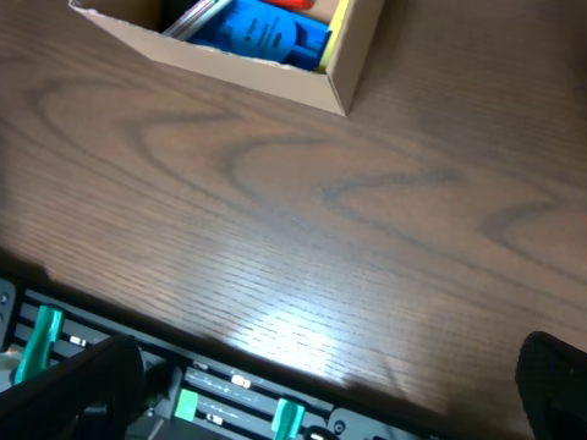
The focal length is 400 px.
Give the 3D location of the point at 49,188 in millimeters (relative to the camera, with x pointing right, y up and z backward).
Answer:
(-233, 30, -401)

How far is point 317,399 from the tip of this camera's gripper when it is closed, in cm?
25.6

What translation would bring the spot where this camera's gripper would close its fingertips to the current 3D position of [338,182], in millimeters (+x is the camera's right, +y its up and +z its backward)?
(31, 66, -243)

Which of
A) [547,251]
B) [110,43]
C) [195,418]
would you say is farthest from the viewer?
[110,43]

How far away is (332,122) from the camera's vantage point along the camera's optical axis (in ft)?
1.109

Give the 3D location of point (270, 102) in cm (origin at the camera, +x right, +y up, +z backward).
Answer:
(-1.9, 10.3, -35.0)

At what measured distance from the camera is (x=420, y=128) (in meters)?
0.322

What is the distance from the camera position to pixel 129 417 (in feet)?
0.315

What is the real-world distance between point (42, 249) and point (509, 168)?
0.434m

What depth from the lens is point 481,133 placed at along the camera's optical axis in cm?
31.0

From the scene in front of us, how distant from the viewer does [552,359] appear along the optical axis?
0.077 meters

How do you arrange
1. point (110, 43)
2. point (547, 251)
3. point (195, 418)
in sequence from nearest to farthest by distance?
1. point (547, 251)
2. point (195, 418)
3. point (110, 43)

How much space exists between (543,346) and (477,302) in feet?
0.834

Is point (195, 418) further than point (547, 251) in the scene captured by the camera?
Yes

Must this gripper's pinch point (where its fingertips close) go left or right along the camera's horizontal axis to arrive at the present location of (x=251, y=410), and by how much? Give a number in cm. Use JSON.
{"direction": "left", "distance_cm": 4.2}

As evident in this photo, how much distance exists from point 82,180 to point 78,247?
64mm

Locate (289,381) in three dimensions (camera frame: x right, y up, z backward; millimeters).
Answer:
(-3, -140, -345)

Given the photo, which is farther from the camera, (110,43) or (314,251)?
(110,43)

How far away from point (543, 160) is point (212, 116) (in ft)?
0.927

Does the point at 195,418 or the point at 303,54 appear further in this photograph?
the point at 195,418

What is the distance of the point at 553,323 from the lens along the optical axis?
0.299m

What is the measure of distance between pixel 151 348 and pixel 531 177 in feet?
1.149

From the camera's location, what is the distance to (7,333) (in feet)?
1.241

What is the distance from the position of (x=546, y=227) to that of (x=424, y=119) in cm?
13.1

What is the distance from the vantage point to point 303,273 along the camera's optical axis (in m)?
0.344

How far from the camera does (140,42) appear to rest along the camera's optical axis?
30.5 centimetres

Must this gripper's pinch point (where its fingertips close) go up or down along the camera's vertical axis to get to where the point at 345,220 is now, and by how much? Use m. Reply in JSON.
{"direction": "up", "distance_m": 0.034}
